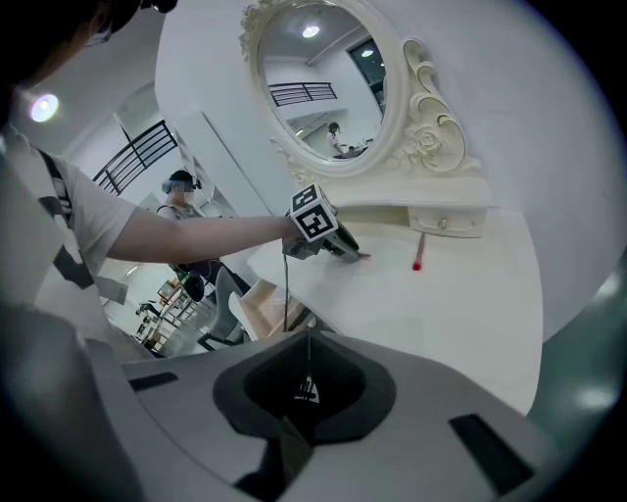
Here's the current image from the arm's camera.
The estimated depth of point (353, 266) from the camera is 352mm.
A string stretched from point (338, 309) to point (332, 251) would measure 125mm.
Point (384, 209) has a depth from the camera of 448mm.
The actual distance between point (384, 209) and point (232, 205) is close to 1139mm.
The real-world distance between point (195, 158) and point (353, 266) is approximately 1377mm.
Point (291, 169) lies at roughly 627mm from the camera.
